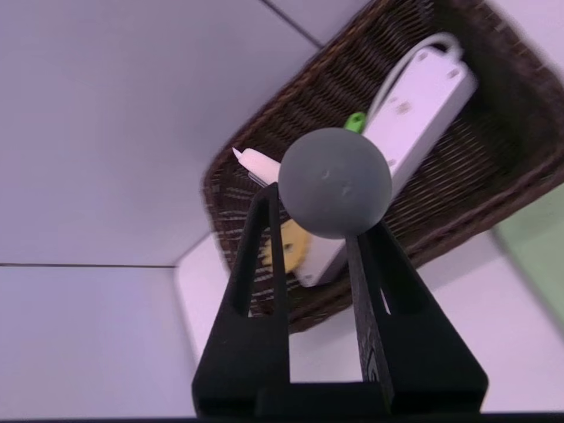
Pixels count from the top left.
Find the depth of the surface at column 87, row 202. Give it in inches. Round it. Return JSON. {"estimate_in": 16}
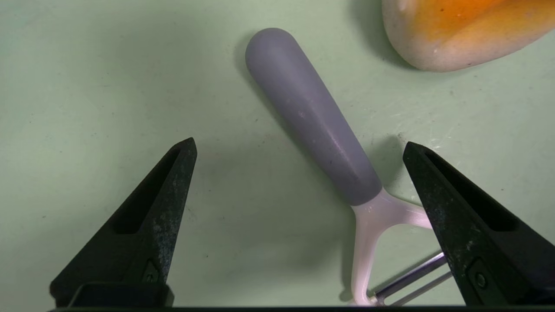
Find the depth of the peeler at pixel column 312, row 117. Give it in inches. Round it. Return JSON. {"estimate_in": 4}
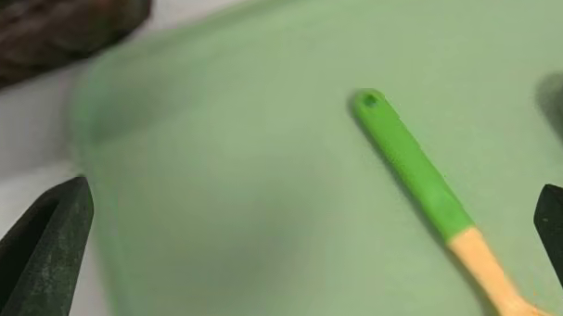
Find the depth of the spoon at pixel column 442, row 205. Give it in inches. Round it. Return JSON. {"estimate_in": 10}
